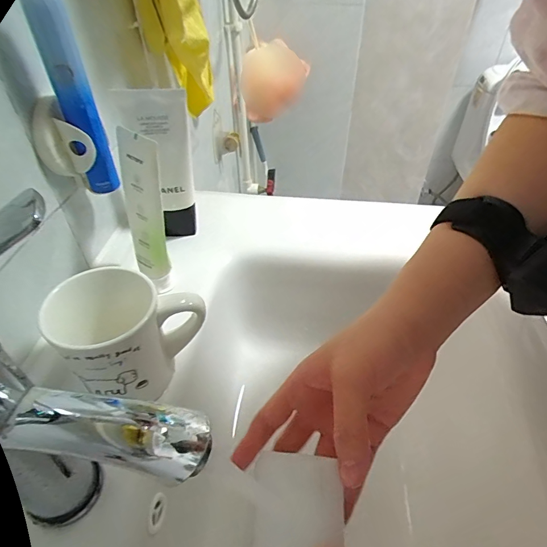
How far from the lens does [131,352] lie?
282 mm

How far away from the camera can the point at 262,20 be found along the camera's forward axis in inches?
40.49

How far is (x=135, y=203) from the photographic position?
36.6 centimetres

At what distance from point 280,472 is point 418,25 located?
49.66 inches

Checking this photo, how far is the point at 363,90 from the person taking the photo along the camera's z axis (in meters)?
1.228

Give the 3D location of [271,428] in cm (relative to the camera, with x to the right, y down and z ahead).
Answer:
(-0.1, 11.3, 28.3)

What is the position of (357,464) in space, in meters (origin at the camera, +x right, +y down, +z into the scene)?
(0.049, 0.111, 0.225)

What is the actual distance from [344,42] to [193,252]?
96.1 cm

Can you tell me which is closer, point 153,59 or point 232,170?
point 153,59

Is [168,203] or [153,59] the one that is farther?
[153,59]

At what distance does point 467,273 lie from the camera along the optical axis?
278mm

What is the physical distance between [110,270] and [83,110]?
13.5cm

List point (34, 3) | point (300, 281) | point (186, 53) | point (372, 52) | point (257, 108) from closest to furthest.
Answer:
point (34, 3) < point (186, 53) < point (300, 281) < point (257, 108) < point (372, 52)

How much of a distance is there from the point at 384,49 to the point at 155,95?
1.004m

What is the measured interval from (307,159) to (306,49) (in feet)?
1.264

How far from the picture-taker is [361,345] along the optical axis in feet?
0.832

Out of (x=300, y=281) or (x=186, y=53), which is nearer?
(x=186, y=53)

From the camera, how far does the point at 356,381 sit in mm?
242

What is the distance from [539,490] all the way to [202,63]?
21.20 inches

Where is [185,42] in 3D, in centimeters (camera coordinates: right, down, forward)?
(-9.4, -24.7, 41.5)

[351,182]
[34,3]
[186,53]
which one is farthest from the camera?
[351,182]

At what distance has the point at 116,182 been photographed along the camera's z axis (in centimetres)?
37.0

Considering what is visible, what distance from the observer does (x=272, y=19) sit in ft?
3.536
